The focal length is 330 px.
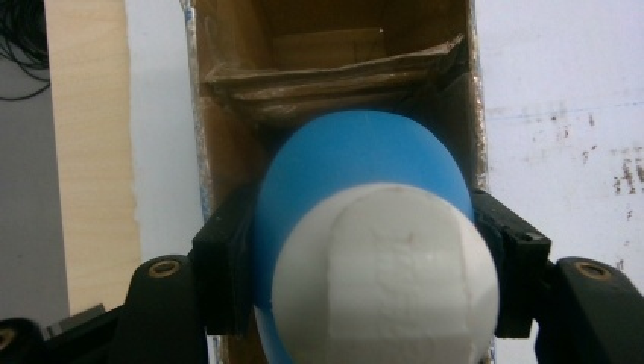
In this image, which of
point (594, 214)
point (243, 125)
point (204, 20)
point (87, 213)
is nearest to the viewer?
point (204, 20)

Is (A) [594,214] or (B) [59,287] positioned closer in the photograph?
(A) [594,214]

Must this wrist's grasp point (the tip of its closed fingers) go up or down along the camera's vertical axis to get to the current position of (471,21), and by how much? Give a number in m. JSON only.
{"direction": "up", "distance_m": 0.065}

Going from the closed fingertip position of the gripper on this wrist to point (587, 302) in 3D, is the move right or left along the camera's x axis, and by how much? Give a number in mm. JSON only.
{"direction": "right", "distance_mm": 38}

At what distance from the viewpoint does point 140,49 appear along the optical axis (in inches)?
11.86

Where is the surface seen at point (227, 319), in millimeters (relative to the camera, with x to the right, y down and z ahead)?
(-22, 31, 75)

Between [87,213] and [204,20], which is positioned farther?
[87,213]

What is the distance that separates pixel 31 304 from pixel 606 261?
141.0 cm

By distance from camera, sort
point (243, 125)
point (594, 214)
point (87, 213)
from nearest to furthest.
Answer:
point (243, 125) → point (594, 214) → point (87, 213)

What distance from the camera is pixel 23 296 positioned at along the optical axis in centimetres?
102.5

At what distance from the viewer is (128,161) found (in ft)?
1.015

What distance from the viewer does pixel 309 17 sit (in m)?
0.260

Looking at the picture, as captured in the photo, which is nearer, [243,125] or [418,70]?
[418,70]

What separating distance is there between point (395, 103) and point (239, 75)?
0.301 feet

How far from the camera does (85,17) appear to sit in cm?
31.6

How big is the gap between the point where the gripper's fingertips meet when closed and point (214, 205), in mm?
52

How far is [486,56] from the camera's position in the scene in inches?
11.20

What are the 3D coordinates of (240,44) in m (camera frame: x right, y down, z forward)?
(-0.044, -0.075, 0.178)

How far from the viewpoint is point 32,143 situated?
40.31 inches

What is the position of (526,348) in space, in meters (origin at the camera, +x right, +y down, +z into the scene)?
(0.175, 0.142, 0.280)

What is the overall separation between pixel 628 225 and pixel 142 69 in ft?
1.474

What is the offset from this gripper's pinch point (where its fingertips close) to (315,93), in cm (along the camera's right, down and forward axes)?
(-1.3, -5.1, 4.7)

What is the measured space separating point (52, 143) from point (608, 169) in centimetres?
131.8

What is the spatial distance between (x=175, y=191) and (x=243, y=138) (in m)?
0.163

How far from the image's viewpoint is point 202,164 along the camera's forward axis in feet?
0.406

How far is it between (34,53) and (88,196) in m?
1.011

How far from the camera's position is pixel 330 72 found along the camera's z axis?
0.423 ft
